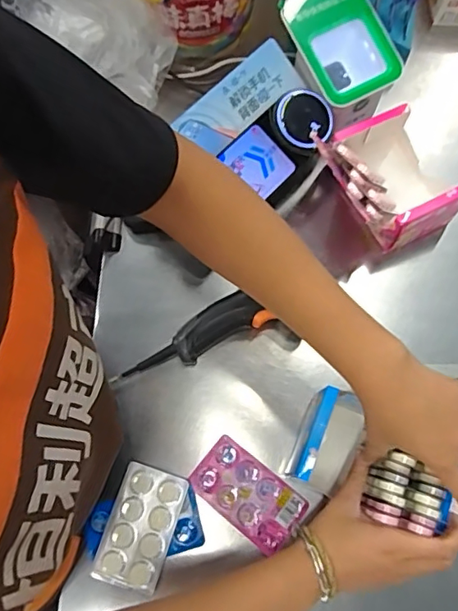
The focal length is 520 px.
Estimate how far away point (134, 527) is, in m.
0.507
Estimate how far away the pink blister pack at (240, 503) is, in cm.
52.6
